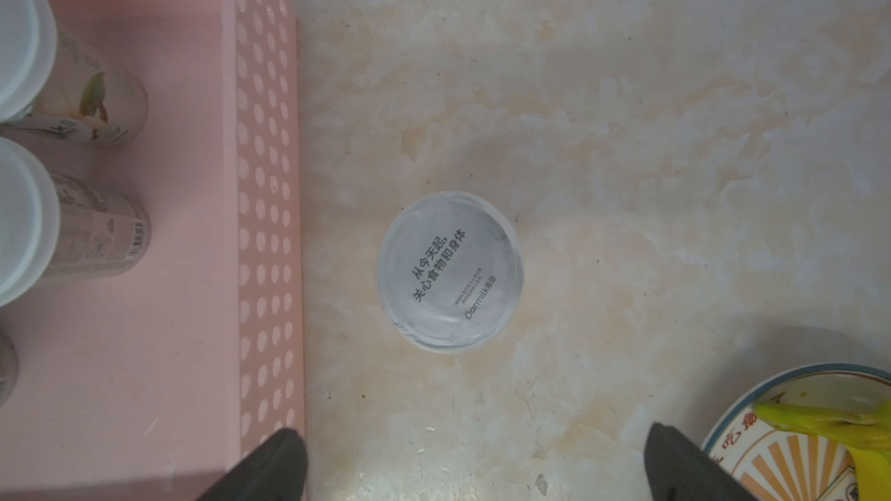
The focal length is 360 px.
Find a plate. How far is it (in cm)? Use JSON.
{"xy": [796, 470], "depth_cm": 22.0}
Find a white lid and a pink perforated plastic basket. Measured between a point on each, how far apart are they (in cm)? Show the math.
White lid: at (450, 271), depth ~ 17.3 cm
Pink perforated plastic basket: at (161, 354), depth ~ 21.0 cm
Difference across the image ~ 17.9 cm
Depth difference = 21.0 - 17.3 = 3.7 cm
Distance = sqrt(difference across the image**2 + depth difference**2) = sqrt(17.9**2 + 3.7**2) = 18.3 cm
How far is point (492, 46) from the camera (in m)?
0.240
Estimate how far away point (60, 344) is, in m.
0.207
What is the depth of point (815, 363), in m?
0.234
